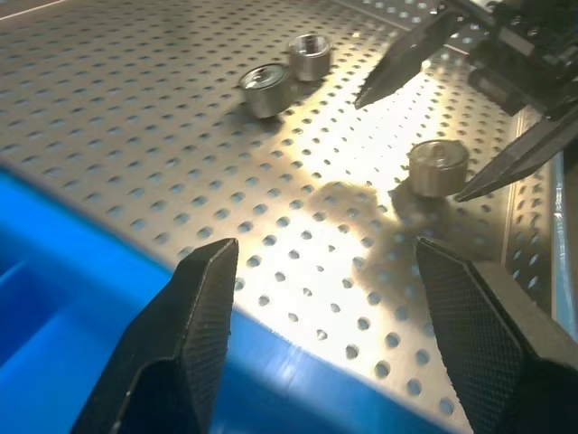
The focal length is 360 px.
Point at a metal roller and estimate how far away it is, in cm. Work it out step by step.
Location: (438, 162)
Edge pixels: (409, 168), (467, 168)
Size in pixels = 467 - 409 = 58 px
Actual size ≈ 3.3 cm
Distance from the camera = focal length · actual size / size in pixels = 360 · 3.3 / 58 = 20.5 cm
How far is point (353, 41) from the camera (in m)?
0.36
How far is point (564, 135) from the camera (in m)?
0.16
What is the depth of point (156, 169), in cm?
21.1
